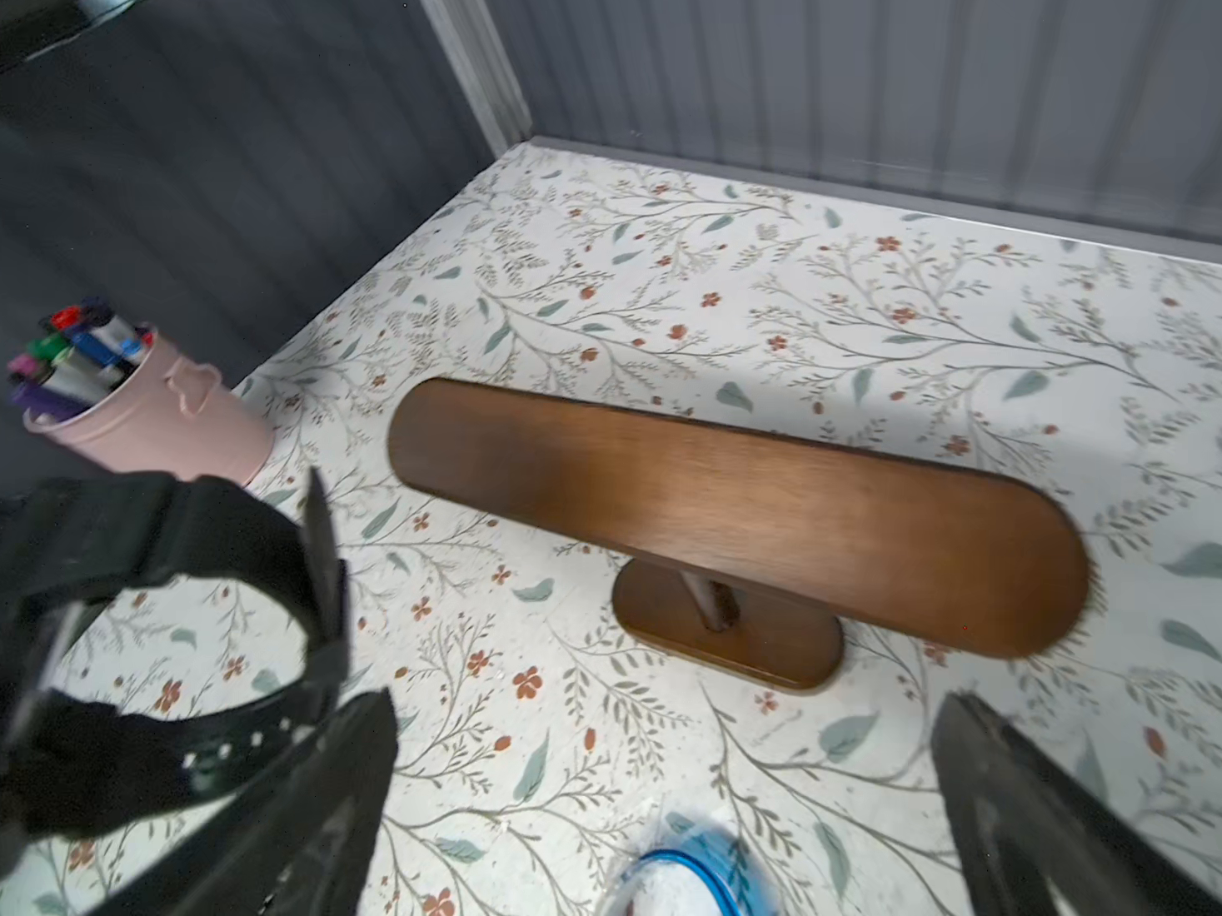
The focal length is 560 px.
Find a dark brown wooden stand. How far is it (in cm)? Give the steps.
Location: (775, 532)
Edge pixels: (459, 502), (1077, 615)
Size in pixels = √((1077 - 459)² + (615 - 502)²) = 628 px
Real size ≈ 19.9 cm
Depth = focal length · real size / size in pixels = 560 · 19.9 / 628 = 17.7 cm
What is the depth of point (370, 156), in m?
0.655
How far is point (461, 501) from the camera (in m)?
0.217
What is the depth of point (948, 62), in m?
0.414
